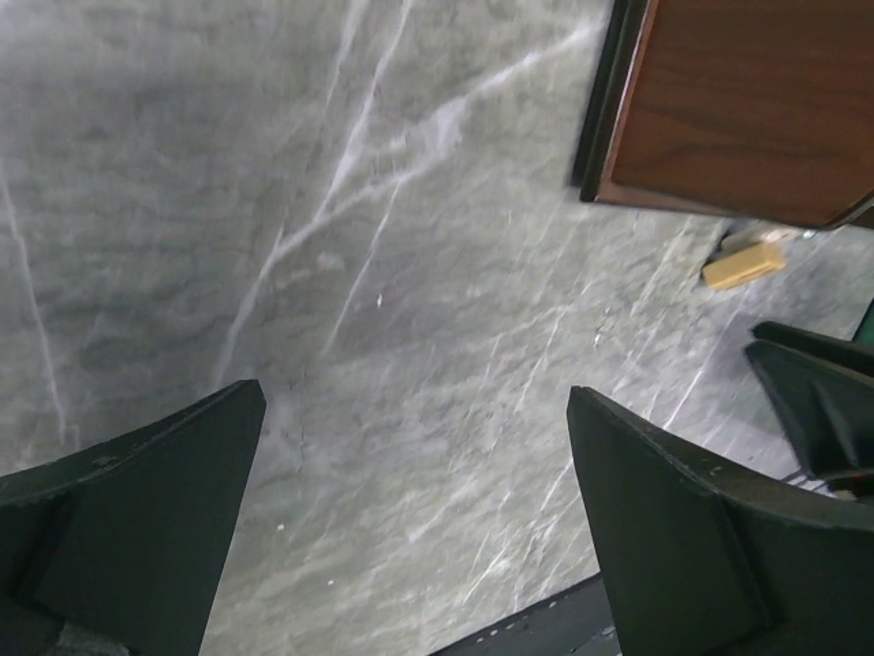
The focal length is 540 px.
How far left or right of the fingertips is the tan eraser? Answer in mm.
right: 166 mm
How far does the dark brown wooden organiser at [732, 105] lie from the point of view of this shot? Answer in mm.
around 154 mm
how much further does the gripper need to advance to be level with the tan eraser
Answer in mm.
around 118 mm
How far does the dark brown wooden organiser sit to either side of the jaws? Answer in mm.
right: 92 mm
